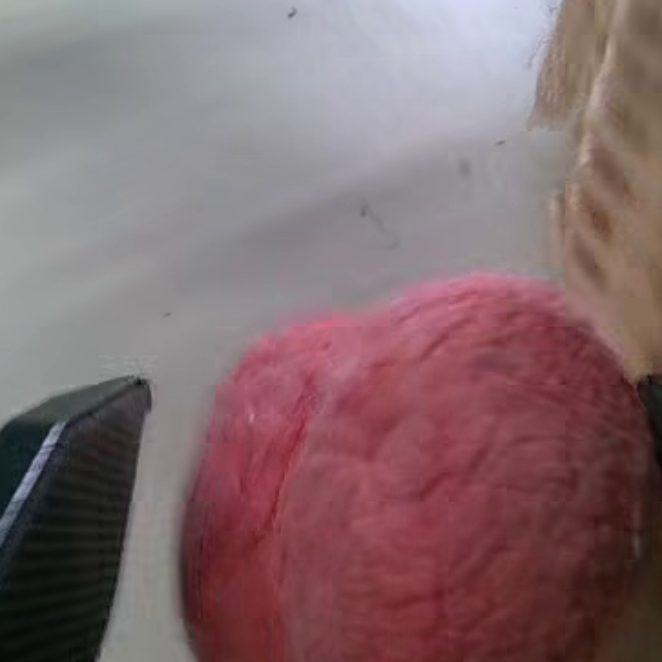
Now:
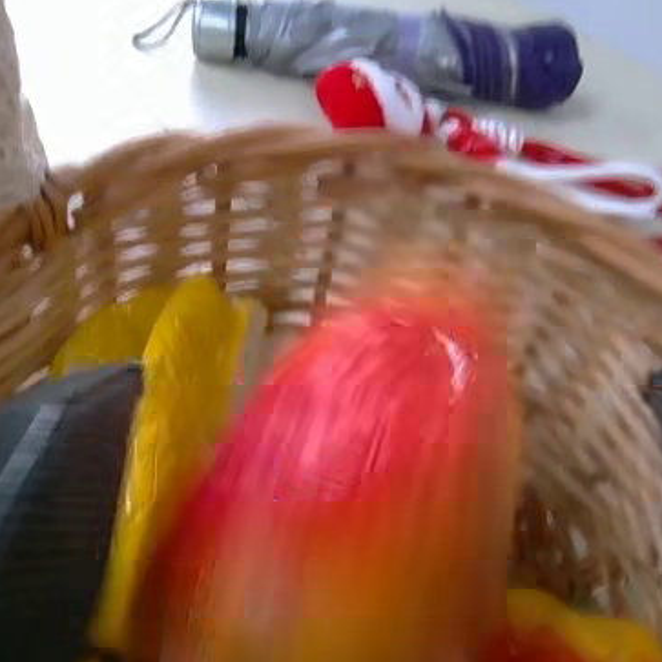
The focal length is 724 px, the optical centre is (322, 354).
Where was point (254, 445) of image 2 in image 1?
moved
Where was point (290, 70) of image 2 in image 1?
out of view
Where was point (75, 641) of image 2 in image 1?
on the gripper
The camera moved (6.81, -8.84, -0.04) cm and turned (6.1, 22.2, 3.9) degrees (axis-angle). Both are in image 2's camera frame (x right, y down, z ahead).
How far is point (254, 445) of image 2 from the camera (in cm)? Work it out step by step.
Match in image 1: it moved, so can't triangulate
Estimated depth ≈ 11.6 cm
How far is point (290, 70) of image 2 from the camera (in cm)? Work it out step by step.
Match in image 1: out of view, so can't triangulate
Estimated depth ≈ 37.8 cm
